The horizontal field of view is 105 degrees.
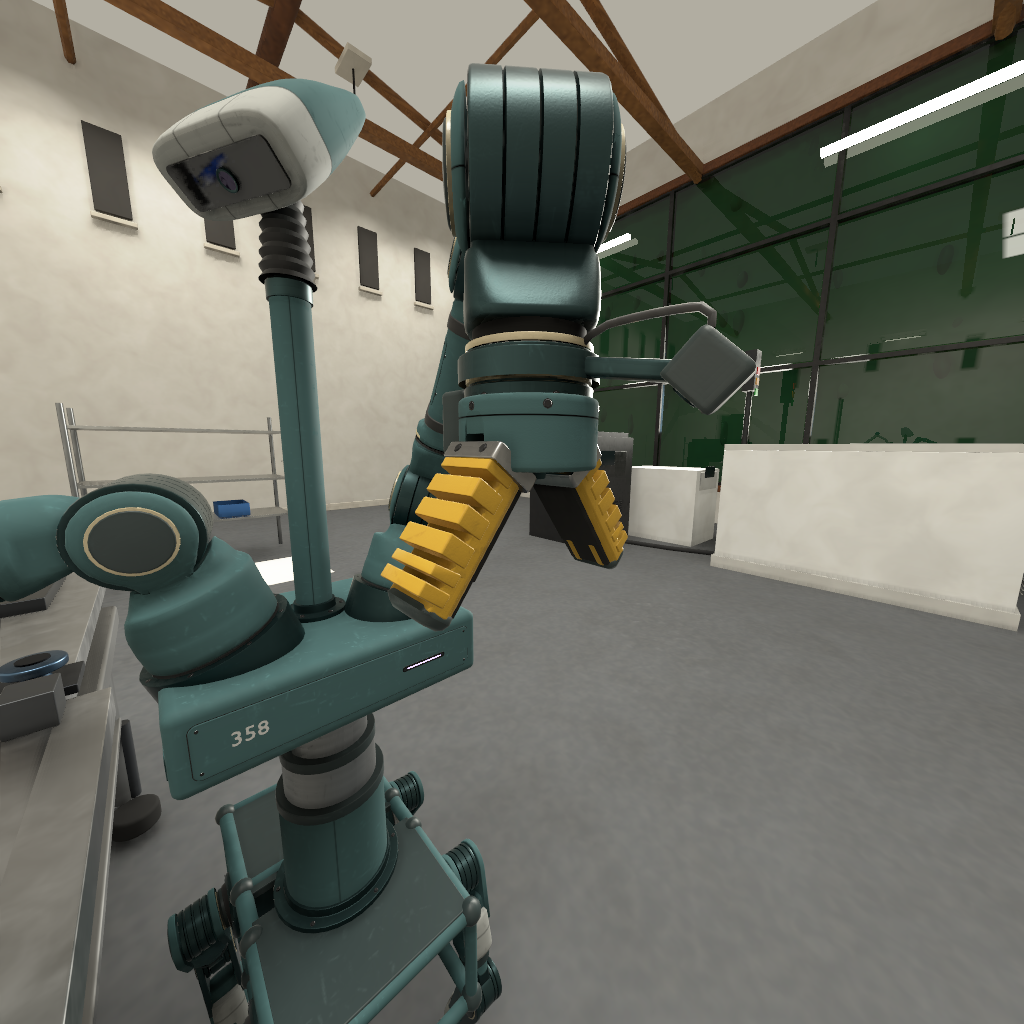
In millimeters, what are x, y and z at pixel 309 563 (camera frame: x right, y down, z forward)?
(-302, 77, 586)

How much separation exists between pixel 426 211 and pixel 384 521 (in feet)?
21.49

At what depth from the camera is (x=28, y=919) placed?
31.0cm

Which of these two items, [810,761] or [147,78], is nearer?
[810,761]

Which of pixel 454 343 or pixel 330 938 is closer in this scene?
pixel 454 343

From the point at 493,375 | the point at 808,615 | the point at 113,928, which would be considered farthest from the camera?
the point at 808,615

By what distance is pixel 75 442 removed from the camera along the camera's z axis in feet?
11.99

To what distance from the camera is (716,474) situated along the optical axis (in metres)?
5.12

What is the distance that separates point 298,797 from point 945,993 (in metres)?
1.50

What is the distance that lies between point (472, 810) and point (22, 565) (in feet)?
4.61

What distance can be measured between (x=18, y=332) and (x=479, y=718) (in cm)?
728.4

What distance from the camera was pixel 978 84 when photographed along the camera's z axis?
13.044ft

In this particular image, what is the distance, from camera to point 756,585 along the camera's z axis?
3.54m

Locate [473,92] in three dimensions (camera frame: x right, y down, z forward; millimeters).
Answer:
(-14, -155, 145)

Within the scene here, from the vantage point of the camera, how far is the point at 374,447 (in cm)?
794.1

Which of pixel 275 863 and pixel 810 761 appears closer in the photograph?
pixel 275 863

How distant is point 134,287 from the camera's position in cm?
538.9

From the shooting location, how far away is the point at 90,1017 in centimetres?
58.7

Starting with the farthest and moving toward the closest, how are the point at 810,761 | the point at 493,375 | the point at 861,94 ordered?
the point at 861,94 > the point at 810,761 > the point at 493,375

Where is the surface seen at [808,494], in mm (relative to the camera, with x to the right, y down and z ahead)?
(2610, -154, 3453)

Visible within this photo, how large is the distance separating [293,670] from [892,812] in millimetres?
1968

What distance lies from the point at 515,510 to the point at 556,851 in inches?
256.27

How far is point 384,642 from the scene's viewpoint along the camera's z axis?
1.737 ft
